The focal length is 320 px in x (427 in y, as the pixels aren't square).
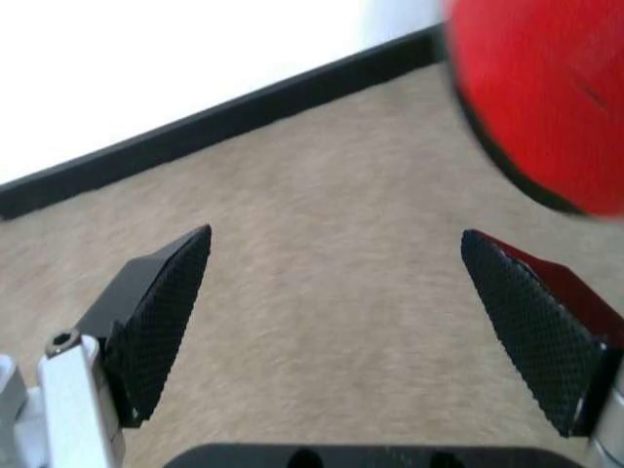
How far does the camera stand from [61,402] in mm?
62

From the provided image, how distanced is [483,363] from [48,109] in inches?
22.64

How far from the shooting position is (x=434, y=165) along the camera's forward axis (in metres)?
0.435

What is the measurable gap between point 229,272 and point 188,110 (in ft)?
0.642

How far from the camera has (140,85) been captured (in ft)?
1.370

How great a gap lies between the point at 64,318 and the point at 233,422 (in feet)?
0.894

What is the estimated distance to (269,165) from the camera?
47.6 centimetres

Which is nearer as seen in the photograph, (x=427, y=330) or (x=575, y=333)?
(x=575, y=333)

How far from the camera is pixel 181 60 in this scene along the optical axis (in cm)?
41.0

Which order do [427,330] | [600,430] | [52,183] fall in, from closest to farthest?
[600,430]
[427,330]
[52,183]

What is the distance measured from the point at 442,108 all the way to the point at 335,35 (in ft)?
0.581

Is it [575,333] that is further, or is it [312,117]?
[312,117]

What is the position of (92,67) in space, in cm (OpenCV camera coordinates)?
(-27.1, -15.9, 38.8)

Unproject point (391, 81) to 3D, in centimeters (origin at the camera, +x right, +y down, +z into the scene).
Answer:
(12.8, -18.8, 50.4)

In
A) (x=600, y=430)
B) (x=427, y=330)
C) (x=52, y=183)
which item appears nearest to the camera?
(x=600, y=430)

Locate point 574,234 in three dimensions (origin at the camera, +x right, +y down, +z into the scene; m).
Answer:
(0.311, -0.004, 0.372)

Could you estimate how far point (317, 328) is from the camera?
37.1 cm

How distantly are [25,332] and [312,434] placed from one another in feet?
1.331

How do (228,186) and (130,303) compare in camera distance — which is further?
(228,186)

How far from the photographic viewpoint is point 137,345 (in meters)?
0.079

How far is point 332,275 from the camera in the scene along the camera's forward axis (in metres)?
0.394

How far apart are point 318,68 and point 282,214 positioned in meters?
0.172

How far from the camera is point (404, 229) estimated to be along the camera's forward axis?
0.404 metres
